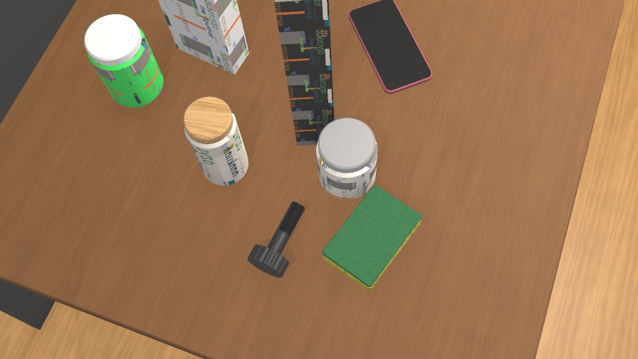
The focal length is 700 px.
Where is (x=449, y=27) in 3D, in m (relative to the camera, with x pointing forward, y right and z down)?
(1.008, 0.188, -0.219)

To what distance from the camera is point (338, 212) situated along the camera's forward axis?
0.902 metres

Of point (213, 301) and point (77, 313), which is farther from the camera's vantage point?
point (77, 313)

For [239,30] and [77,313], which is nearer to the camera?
[239,30]

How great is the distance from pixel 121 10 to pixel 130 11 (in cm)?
1.5

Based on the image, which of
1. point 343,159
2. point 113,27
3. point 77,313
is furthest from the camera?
point 77,313

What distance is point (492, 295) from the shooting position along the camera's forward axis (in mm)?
850

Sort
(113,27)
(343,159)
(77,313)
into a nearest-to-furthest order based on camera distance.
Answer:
1. (343,159)
2. (113,27)
3. (77,313)

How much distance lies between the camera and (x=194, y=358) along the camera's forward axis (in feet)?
5.385

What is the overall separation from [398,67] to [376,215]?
0.756 ft

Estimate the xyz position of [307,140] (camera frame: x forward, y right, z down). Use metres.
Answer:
(0.929, -0.016, -0.051)

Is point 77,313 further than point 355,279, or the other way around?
point 77,313

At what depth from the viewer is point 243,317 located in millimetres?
852

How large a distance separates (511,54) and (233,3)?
39.3cm

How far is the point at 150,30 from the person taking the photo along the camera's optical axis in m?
1.029

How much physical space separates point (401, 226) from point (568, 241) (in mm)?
1000

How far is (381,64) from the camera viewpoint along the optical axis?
0.978m

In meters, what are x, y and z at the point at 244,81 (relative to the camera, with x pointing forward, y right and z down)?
(0.986, -0.105, -0.138)

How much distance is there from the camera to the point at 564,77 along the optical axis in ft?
3.172

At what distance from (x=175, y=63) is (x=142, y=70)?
0.097 meters

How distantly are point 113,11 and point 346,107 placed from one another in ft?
1.261

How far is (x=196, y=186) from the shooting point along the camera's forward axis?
0.925m

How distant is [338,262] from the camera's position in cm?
84.7
